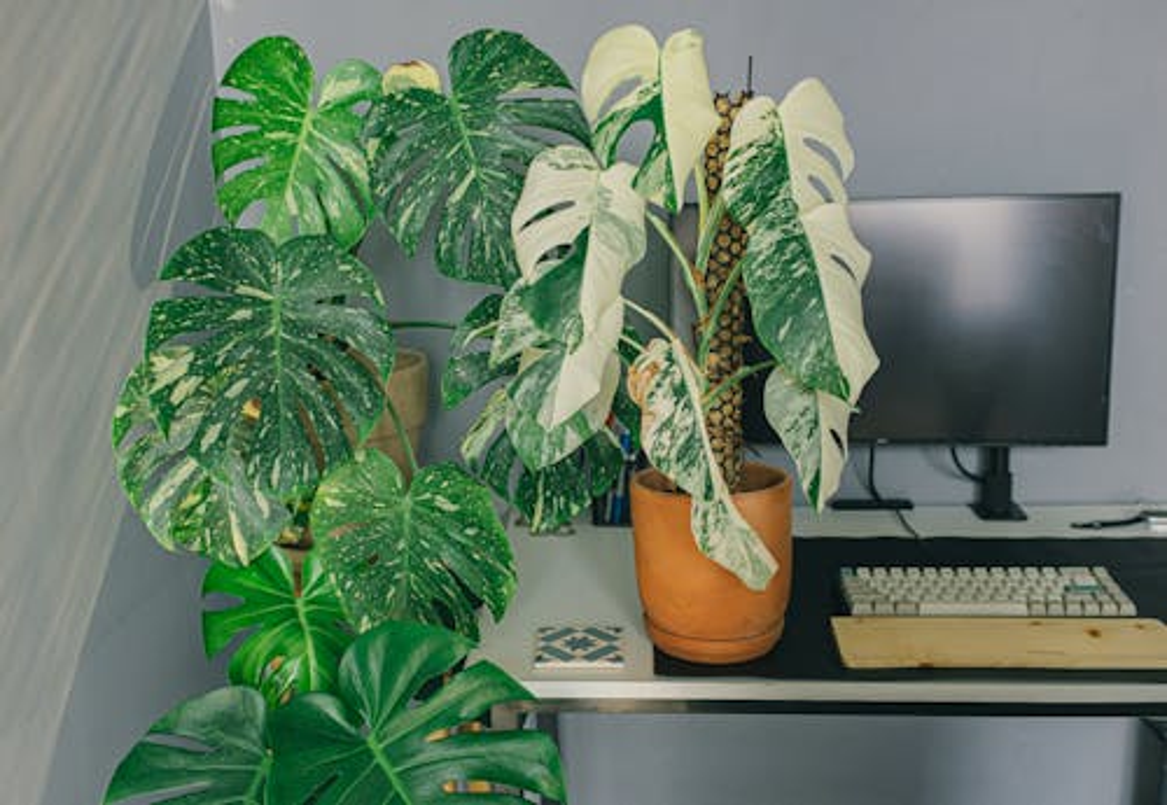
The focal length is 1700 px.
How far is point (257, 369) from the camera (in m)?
1.768
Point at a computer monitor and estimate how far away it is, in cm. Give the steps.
Position in the image: (983, 325)
Endpoints: (904, 442), (1077, 194)
Apparent size = sqrt((1077 - 904)^2 + (442 - 194)^2) = 302 px
True size ≈ 37.6 cm
Depth = focal length * true size / apparent size = 1700 * 37.6 / 302 = 211.7 cm
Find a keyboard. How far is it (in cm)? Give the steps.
Position in the image: (986, 591)
Endpoints: (843, 589), (1128, 596)
Apparent size = sqrt((1128 - 843)^2 + (596 - 589)^2) = 285 px
True size ≈ 32.1 cm
Depth = focal length * true size / apparent size = 1700 * 32.1 / 285 = 191.5 cm
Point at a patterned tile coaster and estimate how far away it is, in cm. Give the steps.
Position in the image: (577, 647)
Endpoints: (535, 647), (622, 645)
Apparent size = sqrt((622 - 535)^2 + (647 - 645)^2) = 87 px
True size ≈ 9.5 cm
Depth = focal length * true size / apparent size = 1700 * 9.5 / 87 = 185.6 cm
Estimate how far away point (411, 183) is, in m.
2.006
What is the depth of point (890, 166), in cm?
225.0
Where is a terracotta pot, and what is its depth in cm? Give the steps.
Position in the image: (703, 584)
Endpoints: (687, 495), (717, 663)
Apparent size = sqrt((717 - 687)^2 + (663 - 495)^2) = 171 px
True size ≈ 18.3 cm
Depth = focal length * true size / apparent size = 1700 * 18.3 / 171 = 181.9 cm
